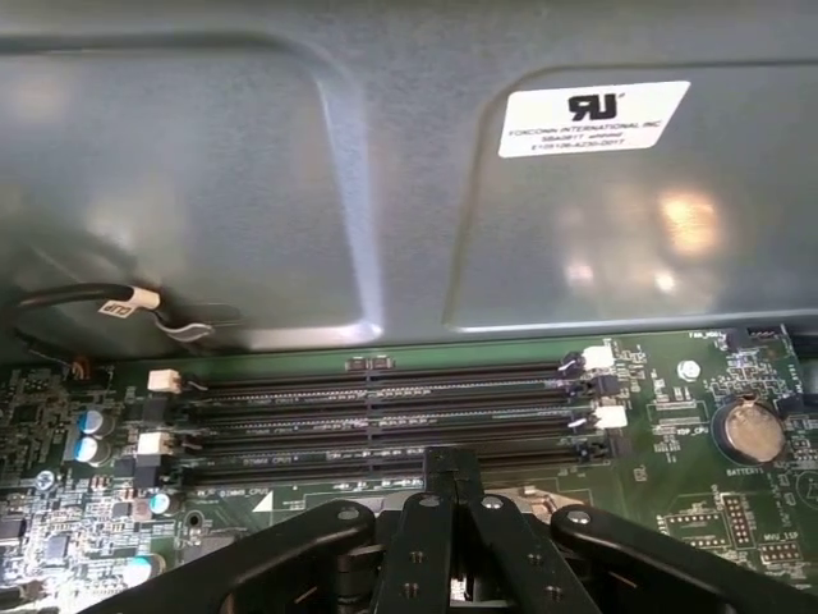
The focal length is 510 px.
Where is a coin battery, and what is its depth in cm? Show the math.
Pixel: (748, 430)
Edge pixels: (725, 455), (771, 410)
Apparent size = √((771 - 725)² + (455 - 410)²) = 64 px
Real size ≈ 2.3 cm
Depth = focal length · real size / apparent size = 510 · 2.3 / 64 = 18.3 cm
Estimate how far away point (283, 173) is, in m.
0.103
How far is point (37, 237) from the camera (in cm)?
11.6
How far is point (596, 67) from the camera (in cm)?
7.8
